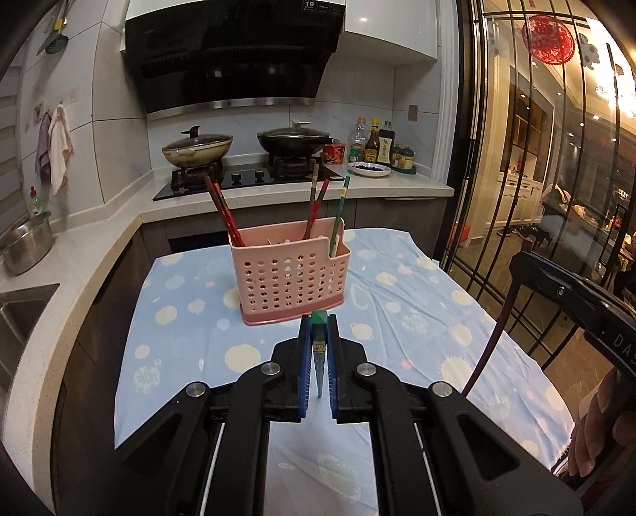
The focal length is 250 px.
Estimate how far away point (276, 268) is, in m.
0.345
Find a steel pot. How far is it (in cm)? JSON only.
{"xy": [199, 149], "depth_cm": 79.6}
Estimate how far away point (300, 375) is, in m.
0.078
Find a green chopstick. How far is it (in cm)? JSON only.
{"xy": [343, 196], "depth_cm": 40.6}
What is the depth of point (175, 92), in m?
0.819
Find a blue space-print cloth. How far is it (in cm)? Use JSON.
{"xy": [416, 323], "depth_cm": 40.3}
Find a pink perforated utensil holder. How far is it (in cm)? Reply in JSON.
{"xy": [288, 276], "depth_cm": 36.3}
